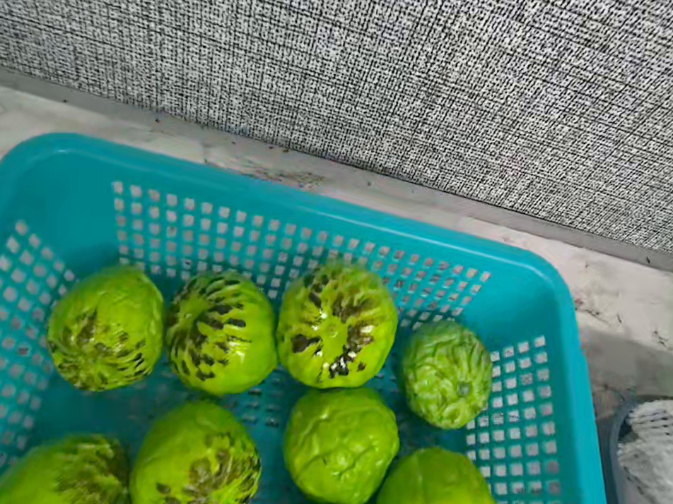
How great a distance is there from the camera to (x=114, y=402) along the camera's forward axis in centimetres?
29.8

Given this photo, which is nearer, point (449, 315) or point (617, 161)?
point (449, 315)

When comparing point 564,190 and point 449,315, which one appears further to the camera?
point 564,190

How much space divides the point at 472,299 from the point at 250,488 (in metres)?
0.19

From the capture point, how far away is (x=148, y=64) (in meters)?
0.40

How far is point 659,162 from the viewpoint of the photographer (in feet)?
1.42

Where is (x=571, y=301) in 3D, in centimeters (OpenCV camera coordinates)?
(15.5, 3.1, 31.3)

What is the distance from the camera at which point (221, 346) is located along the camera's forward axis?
0.883 ft

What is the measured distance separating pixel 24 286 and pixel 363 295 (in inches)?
7.47

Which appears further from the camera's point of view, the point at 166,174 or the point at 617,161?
the point at 617,161

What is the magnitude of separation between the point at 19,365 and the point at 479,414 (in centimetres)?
29.6

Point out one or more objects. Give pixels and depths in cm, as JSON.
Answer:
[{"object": "blue basket", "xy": [264, 198], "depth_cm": 28.7}, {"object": "custard apples", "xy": [337, 324], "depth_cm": 27.6}]

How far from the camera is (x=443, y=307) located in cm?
35.0

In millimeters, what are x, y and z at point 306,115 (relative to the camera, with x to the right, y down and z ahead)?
(-26, -115, 431)

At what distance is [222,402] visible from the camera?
0.32 metres

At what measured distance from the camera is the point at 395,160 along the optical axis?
461 mm

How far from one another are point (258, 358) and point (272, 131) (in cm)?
23.1

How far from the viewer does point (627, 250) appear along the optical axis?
1.697 feet
